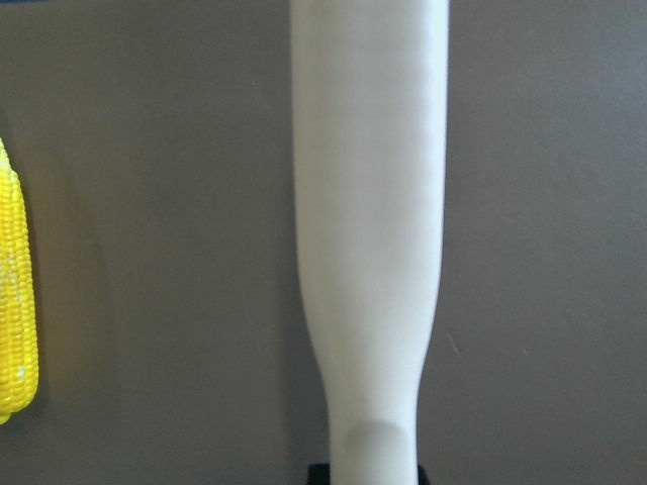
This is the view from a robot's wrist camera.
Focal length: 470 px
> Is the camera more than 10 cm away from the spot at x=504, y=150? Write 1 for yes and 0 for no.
1
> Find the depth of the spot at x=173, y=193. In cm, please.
Close to 30.5 cm.
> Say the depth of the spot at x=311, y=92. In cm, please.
Around 11.3 cm.
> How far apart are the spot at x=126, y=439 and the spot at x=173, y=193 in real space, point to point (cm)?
My estimate is 17.2 cm.
